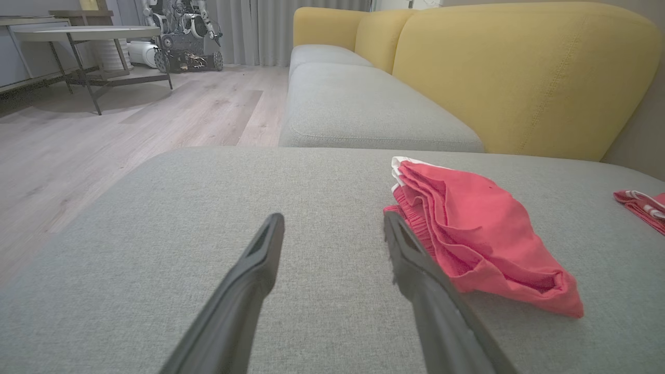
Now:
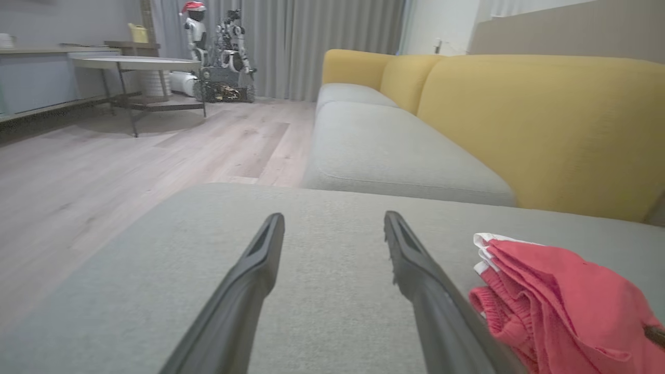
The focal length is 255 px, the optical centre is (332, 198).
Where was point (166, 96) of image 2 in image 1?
[126, 70]
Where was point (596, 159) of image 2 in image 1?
[558, 103]
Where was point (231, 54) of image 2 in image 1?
[193, 18]
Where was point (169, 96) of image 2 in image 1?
[130, 69]
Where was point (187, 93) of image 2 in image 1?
[149, 64]
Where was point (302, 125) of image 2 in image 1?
[276, 92]
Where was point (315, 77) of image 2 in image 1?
[286, 40]
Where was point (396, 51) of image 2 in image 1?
[369, 8]
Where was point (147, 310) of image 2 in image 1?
[134, 257]
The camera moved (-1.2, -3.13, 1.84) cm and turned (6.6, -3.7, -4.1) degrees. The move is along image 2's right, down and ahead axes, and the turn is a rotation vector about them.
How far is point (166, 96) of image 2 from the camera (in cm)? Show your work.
In image 1: (126, 70)
Lens distortion: too large to triangulate
Estimated depth ≈ 269.1 cm
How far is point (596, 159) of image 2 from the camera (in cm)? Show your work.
In image 1: (558, 103)
Lens distortion: too large to triangulate
Estimated depth ≈ 54.1 cm
